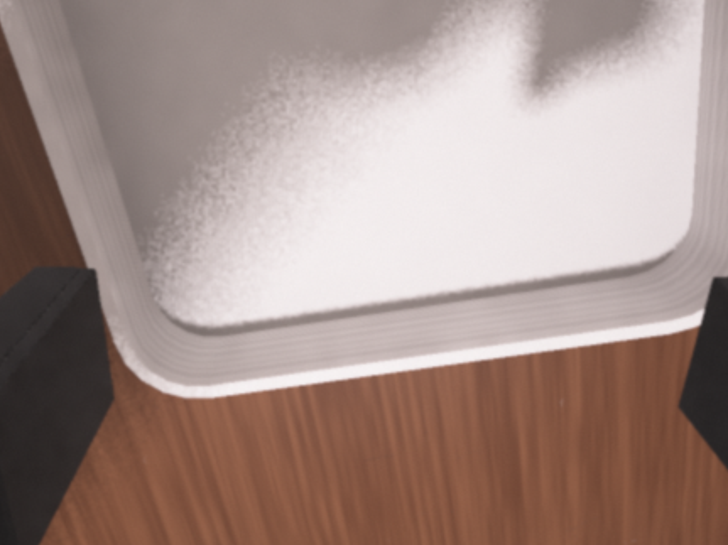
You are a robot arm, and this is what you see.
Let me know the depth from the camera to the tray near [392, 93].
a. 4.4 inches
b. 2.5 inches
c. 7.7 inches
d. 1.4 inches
c
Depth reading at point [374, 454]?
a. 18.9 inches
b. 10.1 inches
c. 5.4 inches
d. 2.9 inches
b
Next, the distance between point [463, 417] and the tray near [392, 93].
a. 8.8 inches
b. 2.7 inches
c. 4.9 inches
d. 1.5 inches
c
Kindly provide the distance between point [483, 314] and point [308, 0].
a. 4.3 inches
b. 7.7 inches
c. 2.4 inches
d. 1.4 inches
a
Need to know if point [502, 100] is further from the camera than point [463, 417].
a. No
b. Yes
a
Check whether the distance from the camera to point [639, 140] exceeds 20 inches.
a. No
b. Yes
a
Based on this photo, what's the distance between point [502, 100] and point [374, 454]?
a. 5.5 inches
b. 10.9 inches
a
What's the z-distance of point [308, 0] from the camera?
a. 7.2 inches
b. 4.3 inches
a
